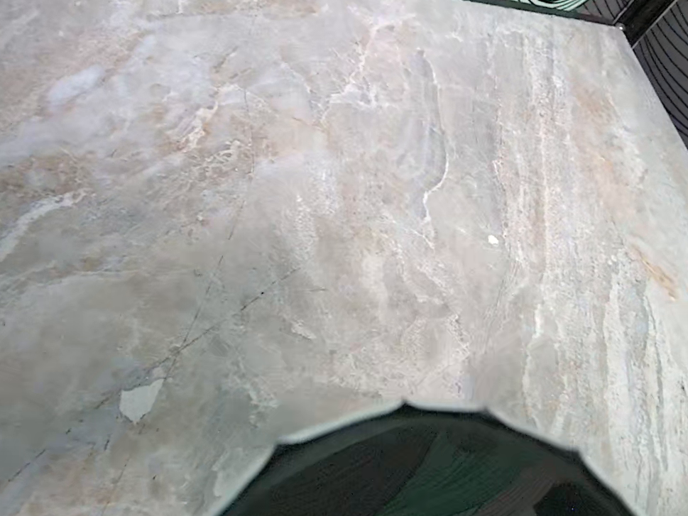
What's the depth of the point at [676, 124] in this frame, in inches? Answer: 22.0 in
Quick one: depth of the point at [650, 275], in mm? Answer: 392 mm
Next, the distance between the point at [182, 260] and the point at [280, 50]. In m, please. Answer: 0.184 m
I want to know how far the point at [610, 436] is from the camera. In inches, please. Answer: 12.2 in
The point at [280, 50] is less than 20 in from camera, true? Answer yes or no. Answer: Yes
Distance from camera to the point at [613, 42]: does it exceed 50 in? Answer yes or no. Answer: No
